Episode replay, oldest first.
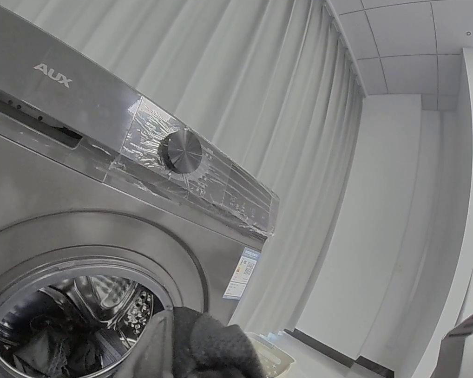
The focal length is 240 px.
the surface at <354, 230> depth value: 2.46 m
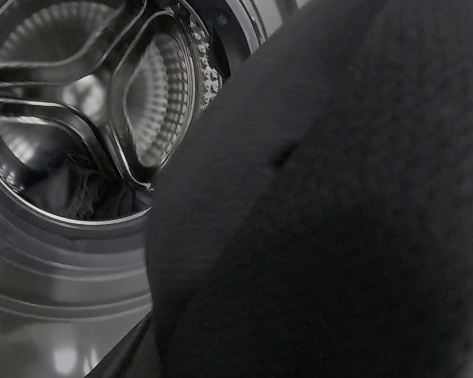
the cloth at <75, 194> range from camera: 0.31 m
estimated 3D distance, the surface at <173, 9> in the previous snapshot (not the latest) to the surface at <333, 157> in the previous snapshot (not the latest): 1.89 m
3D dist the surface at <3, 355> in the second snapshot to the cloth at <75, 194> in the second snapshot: 0.25 m
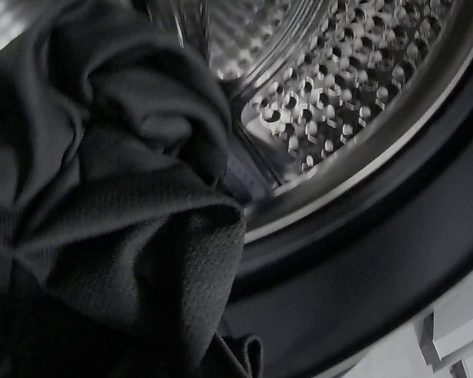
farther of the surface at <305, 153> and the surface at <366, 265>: the surface at <305, 153>
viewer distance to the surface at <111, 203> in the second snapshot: 0.36 m
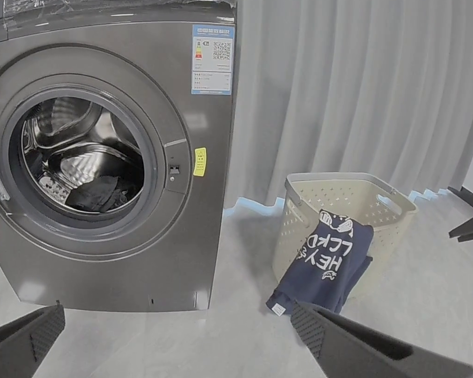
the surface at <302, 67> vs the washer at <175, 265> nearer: the washer at <175, 265>
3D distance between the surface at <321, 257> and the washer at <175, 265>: 0.35 m
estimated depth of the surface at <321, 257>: 0.58 m
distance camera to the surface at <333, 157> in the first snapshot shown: 2.26 m
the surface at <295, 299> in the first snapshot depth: 2.21 m
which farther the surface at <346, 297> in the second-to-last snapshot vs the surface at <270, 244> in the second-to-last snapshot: the surface at <270, 244> in the second-to-last snapshot
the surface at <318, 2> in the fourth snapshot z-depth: 0.84 m
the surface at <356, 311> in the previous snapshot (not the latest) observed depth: 0.11 m
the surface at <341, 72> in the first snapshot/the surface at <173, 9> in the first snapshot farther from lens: the surface at <341, 72> in the first snapshot
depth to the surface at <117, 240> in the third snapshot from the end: 0.25 m
